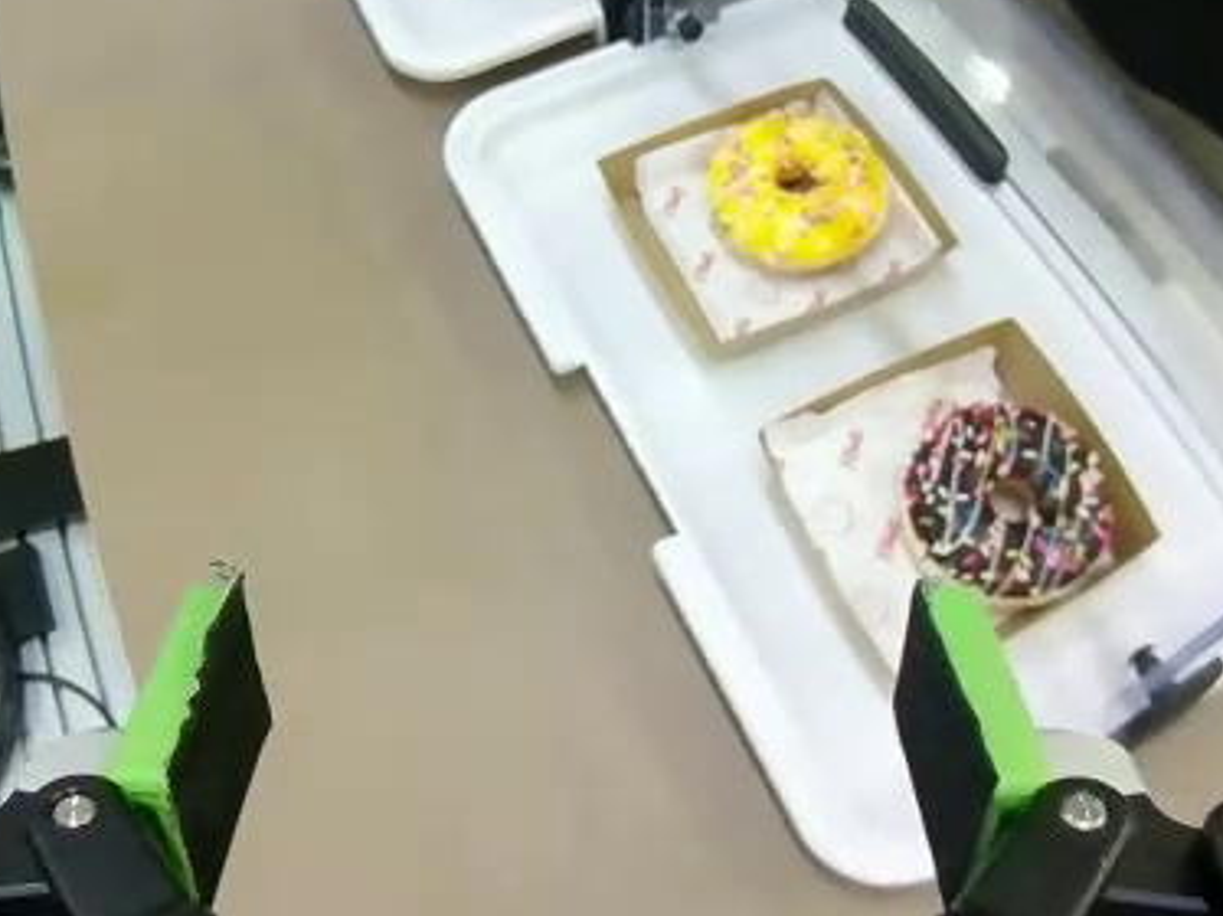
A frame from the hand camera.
**What's the yellow sprinkled donut at [796, 181]'s width?
[a] 9.1 cm
[b] 15.1 cm**
a

**What's nearer the camera in this picture, the yellow sprinkled donut at [796, 181] or the chocolate donut at [1015, 525]?
[a] the chocolate donut
[b] the yellow sprinkled donut**
a

**Tell me the distance from the viewpoint to the white tray at [802, 682].
[a] 47.6 cm
[b] 104.6 cm**
a

